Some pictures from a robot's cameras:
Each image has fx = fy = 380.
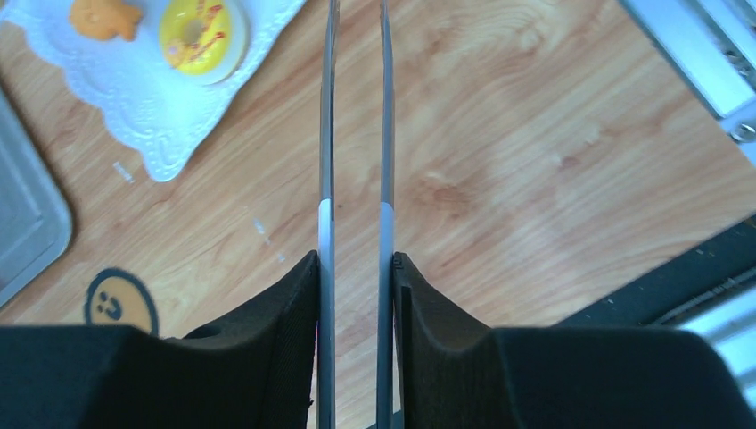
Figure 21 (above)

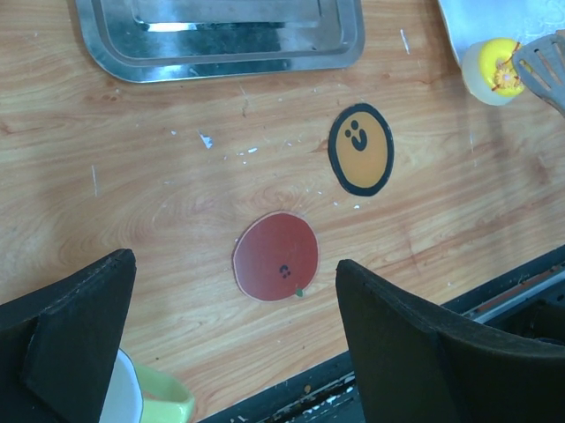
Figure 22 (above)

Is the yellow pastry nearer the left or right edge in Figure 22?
Right

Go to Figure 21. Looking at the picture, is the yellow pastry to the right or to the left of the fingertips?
Left

